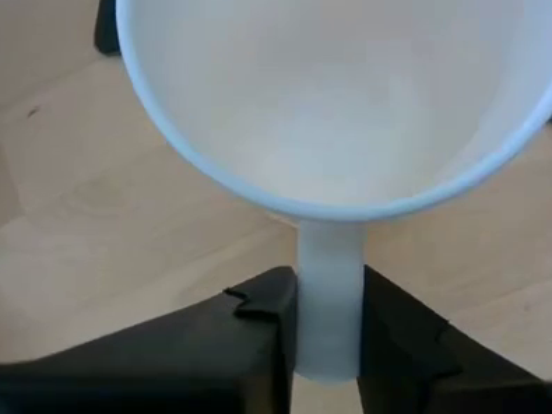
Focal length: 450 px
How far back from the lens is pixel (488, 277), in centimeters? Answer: Looks like 16.8 cm.
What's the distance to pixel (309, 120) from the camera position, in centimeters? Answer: 11.4 cm or so.
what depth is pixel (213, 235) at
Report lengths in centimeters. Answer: Around 17.6 cm.
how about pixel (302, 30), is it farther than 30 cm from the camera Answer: no
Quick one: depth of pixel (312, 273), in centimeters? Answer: Approximately 9.2 cm.
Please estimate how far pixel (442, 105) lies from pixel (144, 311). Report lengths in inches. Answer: 5.1 in or so.
